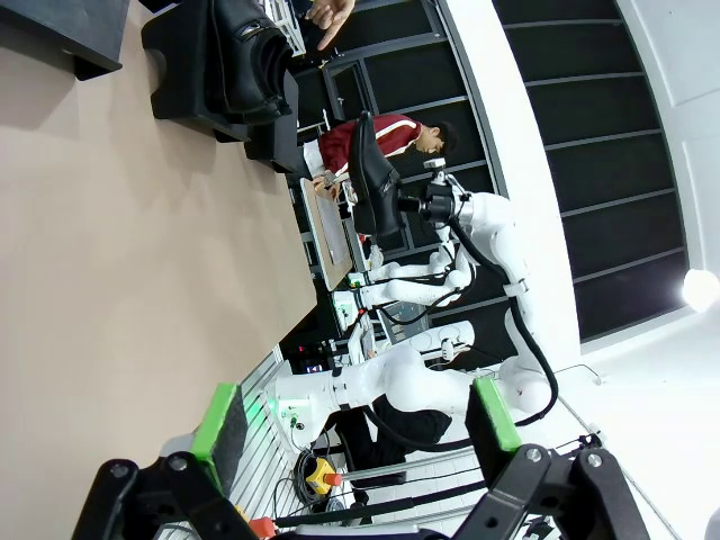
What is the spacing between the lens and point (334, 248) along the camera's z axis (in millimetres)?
2579

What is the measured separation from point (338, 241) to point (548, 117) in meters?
3.03

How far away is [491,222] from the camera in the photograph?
0.90 metres

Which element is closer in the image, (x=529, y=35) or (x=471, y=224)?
(x=471, y=224)

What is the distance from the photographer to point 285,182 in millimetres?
1146

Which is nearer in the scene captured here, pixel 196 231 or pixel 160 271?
pixel 160 271

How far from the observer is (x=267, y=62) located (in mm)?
523

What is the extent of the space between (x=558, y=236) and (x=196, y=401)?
448.2cm

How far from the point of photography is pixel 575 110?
397.3 centimetres

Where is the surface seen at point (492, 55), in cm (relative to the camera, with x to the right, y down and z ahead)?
(152.8, -253.6, 404.0)

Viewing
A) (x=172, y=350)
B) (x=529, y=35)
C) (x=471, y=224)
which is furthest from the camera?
(x=529, y=35)

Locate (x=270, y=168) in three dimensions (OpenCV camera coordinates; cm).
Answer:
(-23.2, -28.2, 102.3)

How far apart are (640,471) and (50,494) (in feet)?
11.40

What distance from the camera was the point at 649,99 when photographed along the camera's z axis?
3.79 m

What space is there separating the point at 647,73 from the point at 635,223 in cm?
193.7

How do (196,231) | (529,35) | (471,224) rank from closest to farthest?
(196,231) < (471,224) < (529,35)

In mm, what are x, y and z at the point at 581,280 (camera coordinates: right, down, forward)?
(2567, 51, 4242)

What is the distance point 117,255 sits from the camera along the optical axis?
14.06 inches

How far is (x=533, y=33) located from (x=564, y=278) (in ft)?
9.62

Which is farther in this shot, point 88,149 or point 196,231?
point 196,231

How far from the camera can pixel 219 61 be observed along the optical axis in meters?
0.49

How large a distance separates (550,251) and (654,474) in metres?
2.64

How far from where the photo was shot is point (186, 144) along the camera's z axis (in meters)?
0.56
